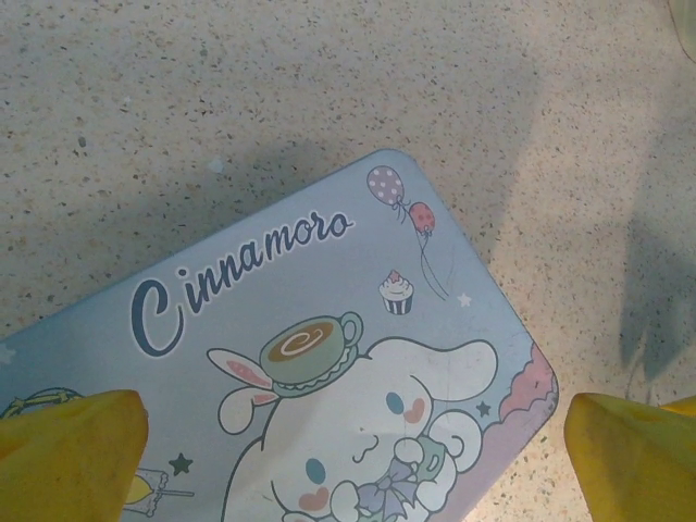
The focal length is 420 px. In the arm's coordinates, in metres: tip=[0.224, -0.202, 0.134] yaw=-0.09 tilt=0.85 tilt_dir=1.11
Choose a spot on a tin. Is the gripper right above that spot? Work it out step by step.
Tin: pixel (327, 348)
Going straight down, the gripper lands at: (298, 408)
Offset right in the image ≈ 0.009 m
Offset up in the image ≈ 0.019 m
Image right, in the arm's axes = (cos(yaw), sin(yaw)) = (cos(-0.09), sin(-0.09)) = (0.996, -0.090)
Image up, in the arm's axes = (-sin(yaw), cos(yaw)) = (0.090, 0.996)
Move = offset right · image right + offset up · image up = 0.009 · (0.996, -0.090) + 0.019 · (0.090, 0.996) = (0.011, 0.018) m
New position = tip + move = (0.224, -0.202) + (0.011, 0.018) = (0.235, -0.184) m
Length of the move = √(0.011² + 0.018²) = 0.021 m
Lined up (within 0.02 m)? 0.021 ≥ 0.02, so no
